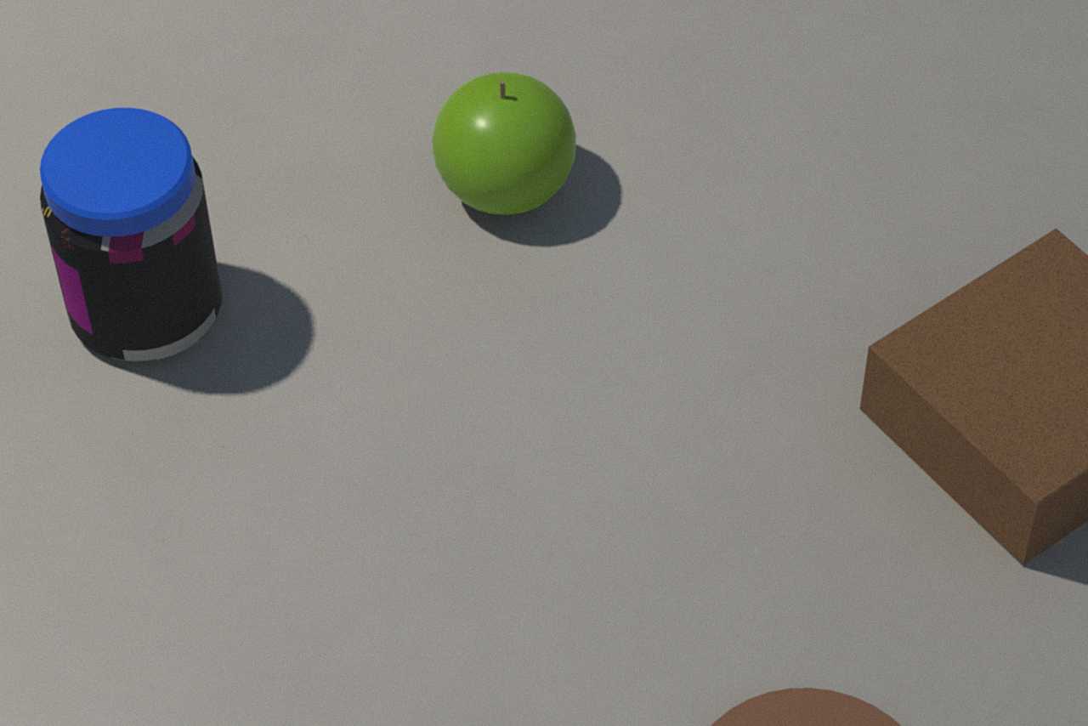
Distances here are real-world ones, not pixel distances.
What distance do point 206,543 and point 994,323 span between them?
0.356 metres

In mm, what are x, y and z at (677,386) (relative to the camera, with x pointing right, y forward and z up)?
(60, 1176, -11)

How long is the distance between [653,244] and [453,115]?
0.113 m

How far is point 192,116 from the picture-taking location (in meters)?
1.283

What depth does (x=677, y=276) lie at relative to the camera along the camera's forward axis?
3.990ft

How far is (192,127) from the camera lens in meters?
1.278

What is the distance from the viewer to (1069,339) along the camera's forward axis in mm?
1131

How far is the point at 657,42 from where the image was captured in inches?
51.62

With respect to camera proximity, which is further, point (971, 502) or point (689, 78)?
point (689, 78)

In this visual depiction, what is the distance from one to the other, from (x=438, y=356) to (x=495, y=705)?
0.609ft

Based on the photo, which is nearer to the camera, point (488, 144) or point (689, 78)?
point (488, 144)

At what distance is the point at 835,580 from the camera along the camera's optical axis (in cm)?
111.1

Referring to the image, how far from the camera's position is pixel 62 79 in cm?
129.9

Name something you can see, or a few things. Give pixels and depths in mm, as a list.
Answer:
- jar (130, 234): 1117 mm

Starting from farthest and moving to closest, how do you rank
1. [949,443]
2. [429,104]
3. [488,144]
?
[429,104], [488,144], [949,443]

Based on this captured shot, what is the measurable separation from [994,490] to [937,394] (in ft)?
0.158

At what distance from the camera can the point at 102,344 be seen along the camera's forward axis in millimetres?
1176

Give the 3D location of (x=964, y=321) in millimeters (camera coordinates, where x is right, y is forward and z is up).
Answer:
(184, 1137, 18)
